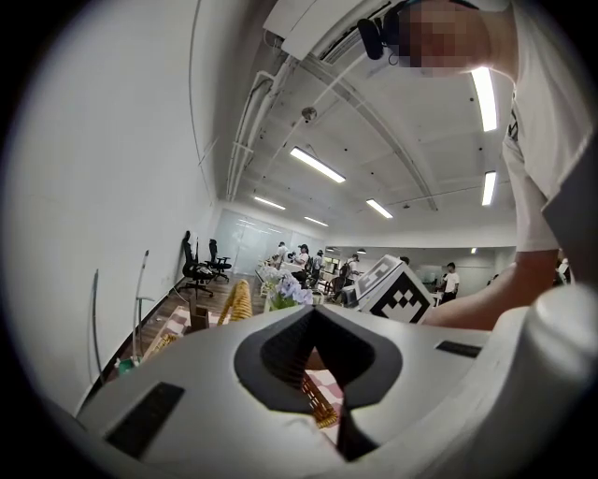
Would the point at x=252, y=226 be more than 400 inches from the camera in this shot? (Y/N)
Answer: N
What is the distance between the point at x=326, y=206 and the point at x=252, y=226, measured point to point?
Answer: about 3200 millimetres
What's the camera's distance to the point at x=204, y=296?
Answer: about 2069 millimetres
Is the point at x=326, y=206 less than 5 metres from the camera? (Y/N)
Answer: N
